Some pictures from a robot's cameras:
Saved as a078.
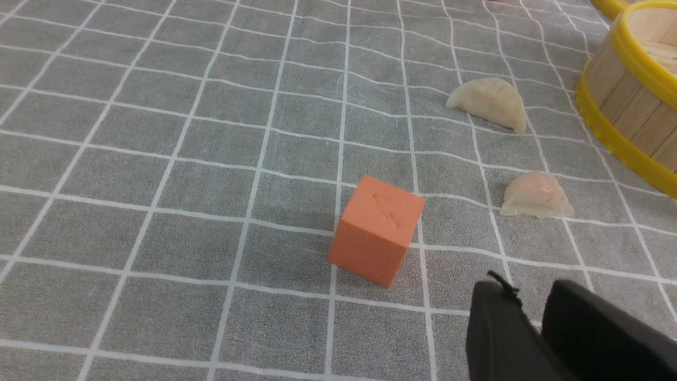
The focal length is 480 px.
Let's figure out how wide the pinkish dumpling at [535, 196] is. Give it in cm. Approximately 4 cm.
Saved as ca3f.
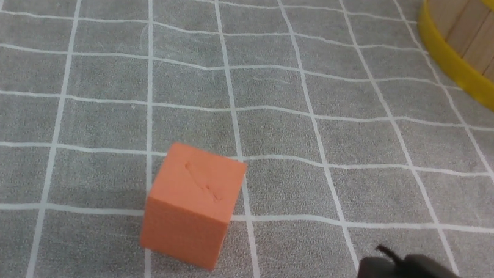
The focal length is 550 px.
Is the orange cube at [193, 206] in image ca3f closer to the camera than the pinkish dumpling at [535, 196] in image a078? Yes.
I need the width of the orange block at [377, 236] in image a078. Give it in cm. Approximately 3 cm.
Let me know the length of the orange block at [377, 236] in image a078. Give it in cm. Approximately 5 cm.
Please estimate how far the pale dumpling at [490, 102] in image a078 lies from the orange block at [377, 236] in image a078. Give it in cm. Approximately 19 cm.
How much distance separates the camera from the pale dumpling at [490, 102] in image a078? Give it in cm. Approximately 36 cm.
